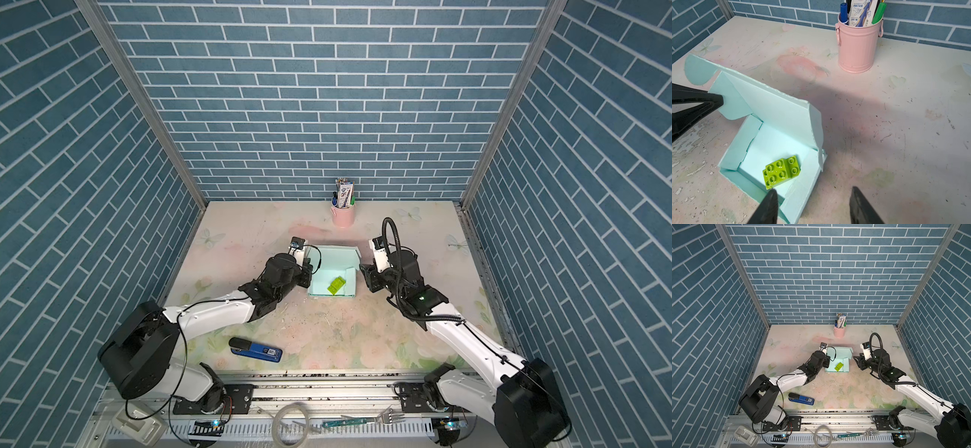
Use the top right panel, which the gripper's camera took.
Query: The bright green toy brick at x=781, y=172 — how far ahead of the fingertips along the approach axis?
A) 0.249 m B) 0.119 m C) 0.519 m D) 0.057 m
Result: B)
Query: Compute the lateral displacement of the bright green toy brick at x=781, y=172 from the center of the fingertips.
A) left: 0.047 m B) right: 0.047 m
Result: A)
